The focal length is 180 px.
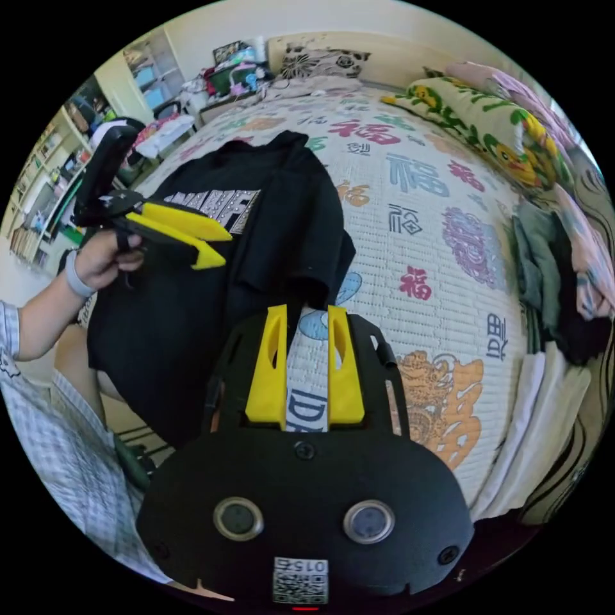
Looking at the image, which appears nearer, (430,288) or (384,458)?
(384,458)

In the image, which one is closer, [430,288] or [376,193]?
[430,288]

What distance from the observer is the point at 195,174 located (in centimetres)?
35.8

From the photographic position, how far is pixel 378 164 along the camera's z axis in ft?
0.982

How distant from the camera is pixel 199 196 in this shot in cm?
32.5

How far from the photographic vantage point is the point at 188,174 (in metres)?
0.365

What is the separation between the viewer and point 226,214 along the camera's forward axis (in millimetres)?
290

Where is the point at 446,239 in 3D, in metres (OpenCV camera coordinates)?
(0.232, -0.120, 0.236)

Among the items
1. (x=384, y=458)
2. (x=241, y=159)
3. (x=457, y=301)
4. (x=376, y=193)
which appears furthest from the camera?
(x=241, y=159)

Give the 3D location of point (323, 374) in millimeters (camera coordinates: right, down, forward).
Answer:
(18, 75, 206)

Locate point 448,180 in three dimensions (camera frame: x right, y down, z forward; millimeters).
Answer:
(336, -315, 282)

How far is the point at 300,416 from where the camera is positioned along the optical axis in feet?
0.639

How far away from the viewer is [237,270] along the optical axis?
0.791ft

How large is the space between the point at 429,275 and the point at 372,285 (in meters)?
0.092

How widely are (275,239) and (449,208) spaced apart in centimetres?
34.2

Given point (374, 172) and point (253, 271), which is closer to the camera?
point (253, 271)

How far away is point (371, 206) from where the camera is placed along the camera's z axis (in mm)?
264

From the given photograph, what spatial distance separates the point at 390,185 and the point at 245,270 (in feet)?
1.024

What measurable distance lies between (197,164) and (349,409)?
0.671 meters

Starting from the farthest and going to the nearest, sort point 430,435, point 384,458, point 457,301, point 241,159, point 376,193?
point 241,159, point 376,193, point 457,301, point 430,435, point 384,458

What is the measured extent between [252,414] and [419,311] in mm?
230

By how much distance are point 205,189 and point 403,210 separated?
0.430 m

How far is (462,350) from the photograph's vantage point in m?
0.189
